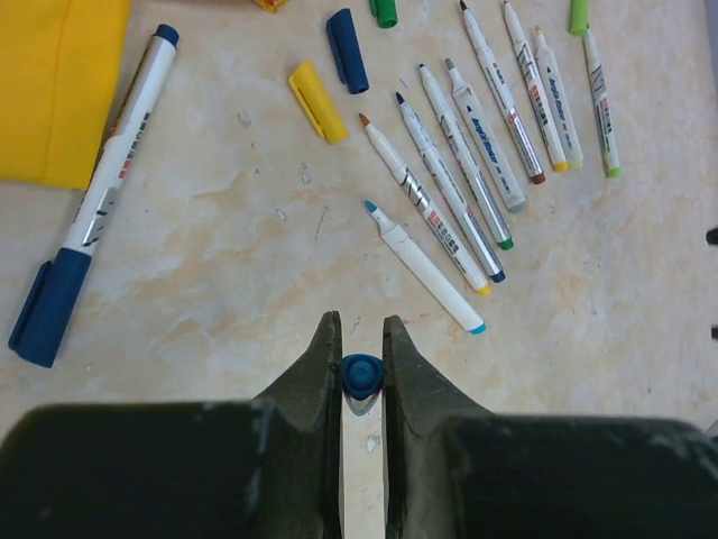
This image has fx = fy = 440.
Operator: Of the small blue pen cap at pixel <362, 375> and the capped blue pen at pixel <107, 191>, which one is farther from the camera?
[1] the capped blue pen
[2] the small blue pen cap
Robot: [1] the capped blue pen
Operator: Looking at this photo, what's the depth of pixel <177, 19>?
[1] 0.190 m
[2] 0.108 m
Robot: [1] 0.190 m
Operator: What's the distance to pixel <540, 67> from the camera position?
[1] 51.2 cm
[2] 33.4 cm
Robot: [2] 33.4 cm
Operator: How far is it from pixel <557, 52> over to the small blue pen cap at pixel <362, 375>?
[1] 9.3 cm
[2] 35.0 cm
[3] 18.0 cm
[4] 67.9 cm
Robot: [2] 35.0 cm
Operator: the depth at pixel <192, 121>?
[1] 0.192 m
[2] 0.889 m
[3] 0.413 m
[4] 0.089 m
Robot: [1] 0.192 m
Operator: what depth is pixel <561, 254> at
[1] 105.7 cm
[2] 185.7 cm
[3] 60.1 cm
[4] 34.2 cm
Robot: [4] 34.2 cm
